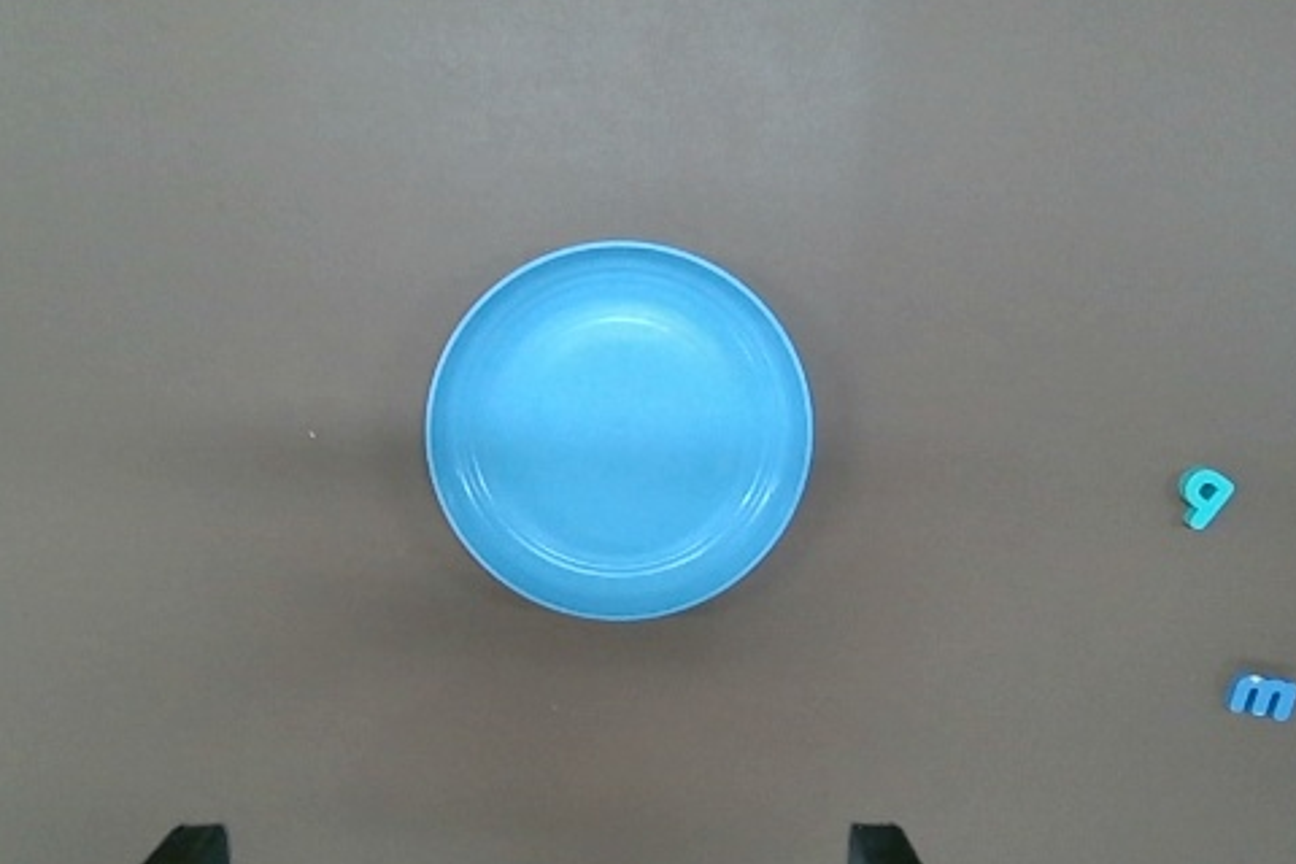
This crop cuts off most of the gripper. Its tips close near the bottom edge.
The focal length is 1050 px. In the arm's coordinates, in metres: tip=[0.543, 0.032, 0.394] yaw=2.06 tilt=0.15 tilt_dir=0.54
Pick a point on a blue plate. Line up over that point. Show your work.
Blue plate: pixel (619, 419)
Where the gripper would land: (582, 392)
Error right in the image: about 0.019 m
Error up in the image: about -0.015 m
Image right, in the arm's axes = (cos(yaw), sin(yaw)) = (cos(2.06), sin(2.06)) = (-0.470, 0.883)
Image up, in the arm's axes = (-sin(yaw), cos(yaw)) = (-0.883, -0.470)
Move = error right * image right + error up * image up = 0.019 * (-0.470, 0.883) + (-0.015) * (-0.883, -0.470) = (0.004, 0.024) m
Target = tip + move = (0.543, 0.032) + (0.004, 0.024) = (0.547, 0.056) m
Distance to move = sqrt(0.004^2 + 0.024^2) = 0.024 m
Lined up already (within 0.02 m)? 0.024 >= 0.02, so no
